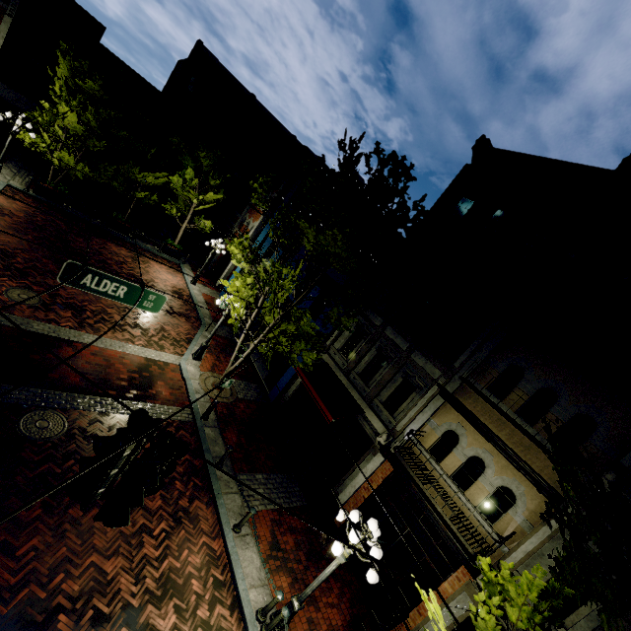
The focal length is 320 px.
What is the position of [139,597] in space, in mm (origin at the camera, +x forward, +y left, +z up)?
(6363, 3550, -5697)

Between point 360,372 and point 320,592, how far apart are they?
7071 millimetres

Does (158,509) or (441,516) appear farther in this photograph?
(441,516)

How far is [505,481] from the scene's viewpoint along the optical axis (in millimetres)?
8773

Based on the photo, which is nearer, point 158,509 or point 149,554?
point 149,554

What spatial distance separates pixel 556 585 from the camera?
18.3 feet

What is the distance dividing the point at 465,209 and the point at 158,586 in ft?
48.0

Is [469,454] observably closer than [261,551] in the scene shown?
No

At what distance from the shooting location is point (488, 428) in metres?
9.28

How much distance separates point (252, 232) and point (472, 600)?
21.9 metres

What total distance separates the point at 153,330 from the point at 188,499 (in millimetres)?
8078

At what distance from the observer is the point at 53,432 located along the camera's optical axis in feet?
26.1

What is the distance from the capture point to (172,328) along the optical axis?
608 inches

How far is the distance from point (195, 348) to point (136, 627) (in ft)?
33.8

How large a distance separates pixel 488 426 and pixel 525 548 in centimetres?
295

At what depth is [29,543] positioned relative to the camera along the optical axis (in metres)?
6.00

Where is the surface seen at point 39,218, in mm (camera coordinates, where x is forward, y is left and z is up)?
(16219, 14166, 4992)

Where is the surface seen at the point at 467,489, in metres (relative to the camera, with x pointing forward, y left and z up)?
(9.45, -4.56, -5.21)

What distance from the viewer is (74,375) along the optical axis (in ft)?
31.9

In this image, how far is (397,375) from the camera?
11945mm

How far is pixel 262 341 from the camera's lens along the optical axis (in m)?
12.7

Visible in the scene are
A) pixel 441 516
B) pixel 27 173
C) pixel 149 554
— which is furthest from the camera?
pixel 27 173

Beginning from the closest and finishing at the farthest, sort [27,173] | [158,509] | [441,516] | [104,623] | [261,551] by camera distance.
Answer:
[104,623], [158,509], [261,551], [441,516], [27,173]
